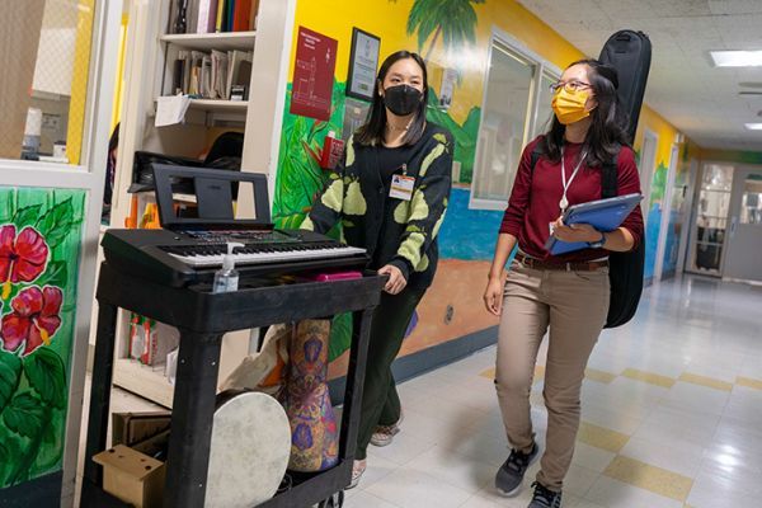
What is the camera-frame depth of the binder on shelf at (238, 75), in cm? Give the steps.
Opposite edges: (245, 51), (242, 100)
Physical span across the line of sight ~ 22.9 cm
Span in pixels = sqrt((245 - 242)**2 + (100 - 51)**2) = 49 px
Focal length ~ 640 px
Distance = focal length * physical span / span in pixels = 640 * 22.9 / 49 = 299.1 cm
